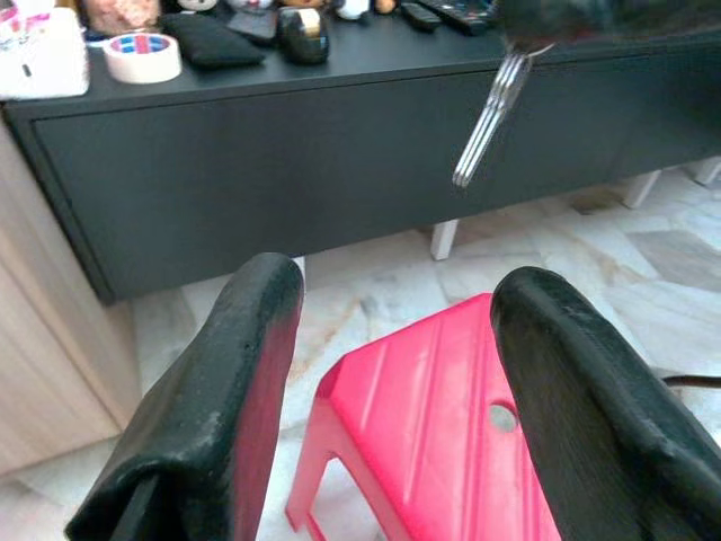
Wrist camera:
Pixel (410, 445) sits 40 centimeters from the camera.
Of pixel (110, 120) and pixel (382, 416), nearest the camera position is pixel (382, 416).
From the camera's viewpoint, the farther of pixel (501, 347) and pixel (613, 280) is pixel (613, 280).
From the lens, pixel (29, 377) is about 56 centimeters away.
